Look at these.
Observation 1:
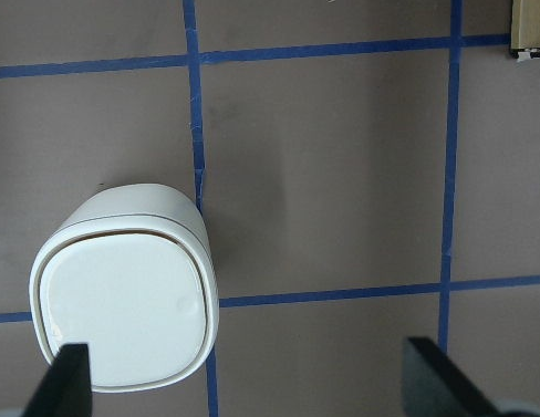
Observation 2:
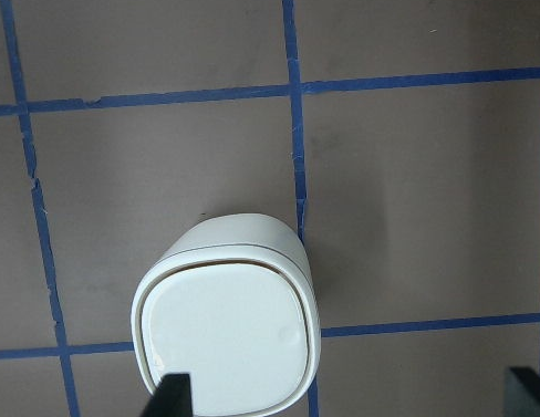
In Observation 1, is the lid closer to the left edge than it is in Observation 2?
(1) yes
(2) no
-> (1)
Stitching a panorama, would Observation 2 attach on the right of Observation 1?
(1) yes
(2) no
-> (2)
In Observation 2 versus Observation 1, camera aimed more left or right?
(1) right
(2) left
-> (2)
